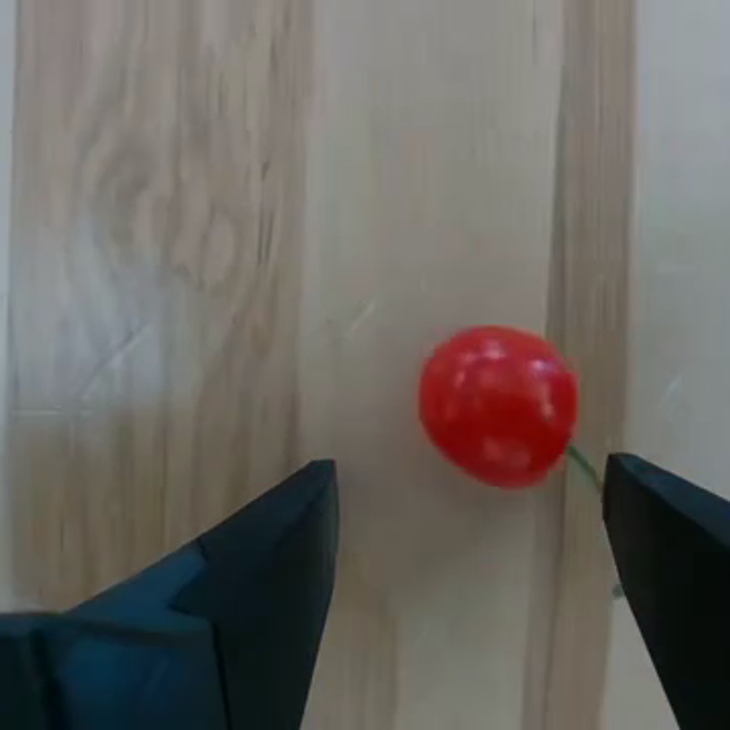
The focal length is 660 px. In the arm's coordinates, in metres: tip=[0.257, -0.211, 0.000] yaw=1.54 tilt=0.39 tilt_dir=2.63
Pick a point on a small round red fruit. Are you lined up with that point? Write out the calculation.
Small round red fruit: at (497, 384)
Spot straight below the gripper: (465, 484)
Gap right in the image ≈ 0.004 m
Gap up in the image ≈ 0.017 m
Image right, in the arm's axes = (cos(yaw), sin(yaw)) = (cos(1.54), sin(1.54)) = (0.031, 1.000)
Image up, in the arm's axes = (-sin(yaw), cos(yaw)) = (-1.000, 0.031)
Move = gap right × image right + gap up × image up = 0.004 × (0.031, 1.000) + 0.017 × (-1.000, 0.031) = (-0.017, 0.005) m
Goal = tip + move = (0.257, -0.211) + (-0.017, 0.005) = (0.240, -0.206) m
Distance to move = √((-0.017)² + 0.005²) = 0.018 m
Lined up (within 0.02 m)? 0.018 < 0.02, so yes
